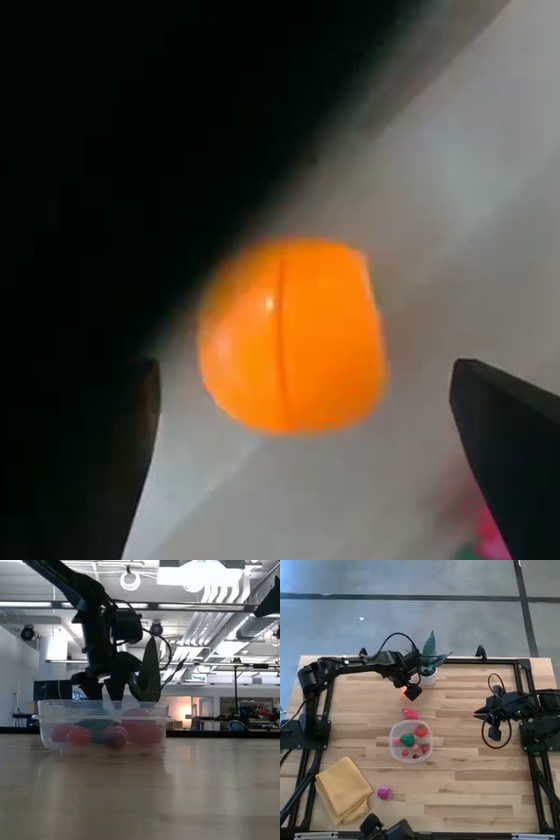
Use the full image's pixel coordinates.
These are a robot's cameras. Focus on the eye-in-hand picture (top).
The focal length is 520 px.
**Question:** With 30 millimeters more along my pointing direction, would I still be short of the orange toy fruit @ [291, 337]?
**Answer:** No

